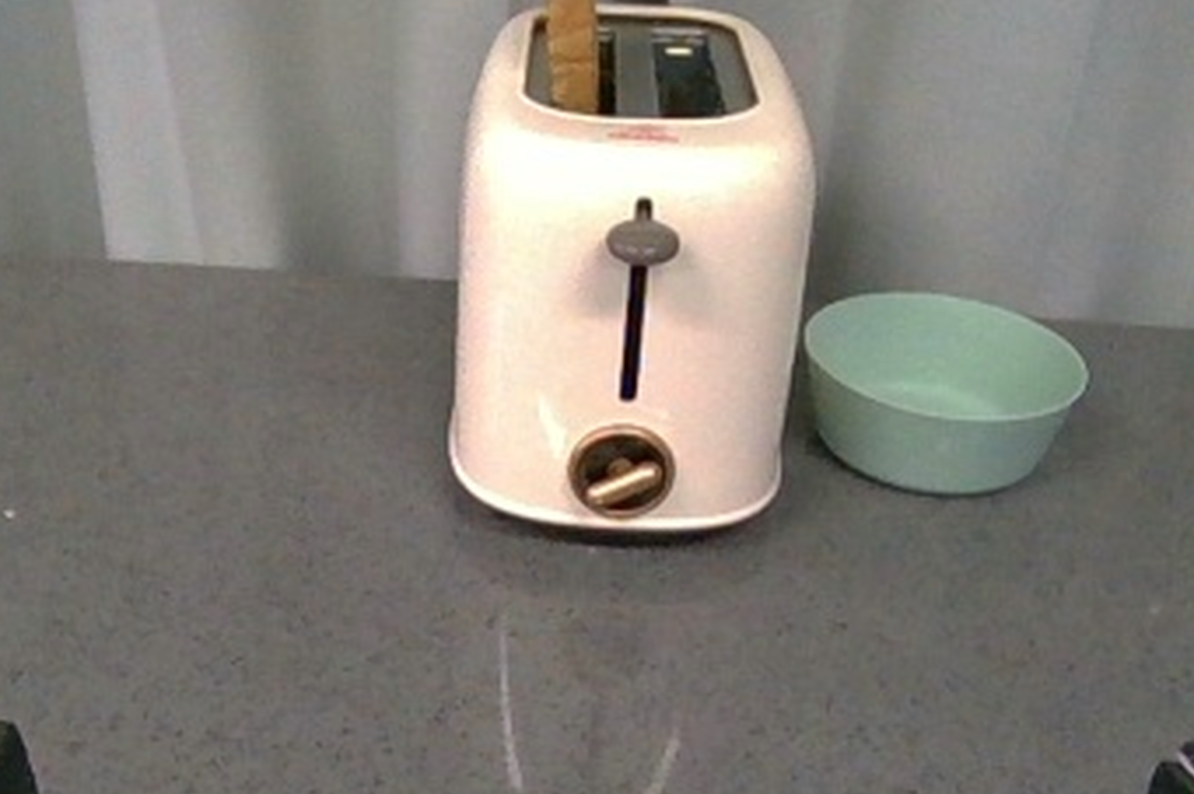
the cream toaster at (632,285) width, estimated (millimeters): 124
